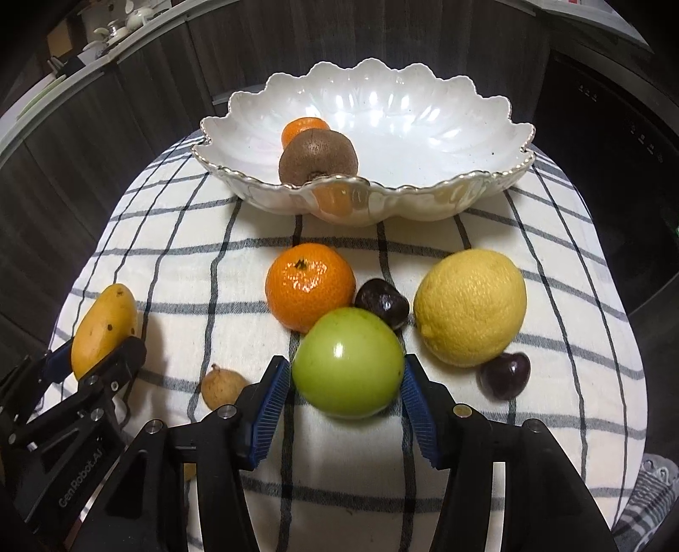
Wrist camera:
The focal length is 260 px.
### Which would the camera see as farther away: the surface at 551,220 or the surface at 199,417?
surface at 551,220

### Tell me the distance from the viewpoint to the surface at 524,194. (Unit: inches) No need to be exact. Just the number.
8

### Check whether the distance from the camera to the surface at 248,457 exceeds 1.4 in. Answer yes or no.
Yes.

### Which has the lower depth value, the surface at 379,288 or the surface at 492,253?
surface at 492,253

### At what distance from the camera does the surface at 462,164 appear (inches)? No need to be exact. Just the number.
8

